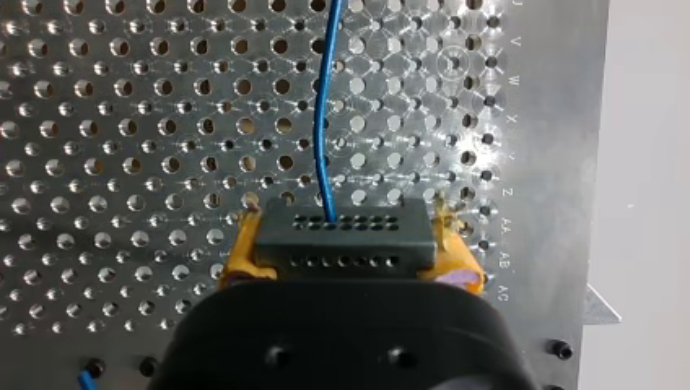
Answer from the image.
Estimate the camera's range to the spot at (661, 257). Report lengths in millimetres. Approximately 305 millimeters
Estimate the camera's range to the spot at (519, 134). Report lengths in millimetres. Approximately 268 millimeters
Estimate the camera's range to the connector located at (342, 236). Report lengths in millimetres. Approximately 117 millimeters
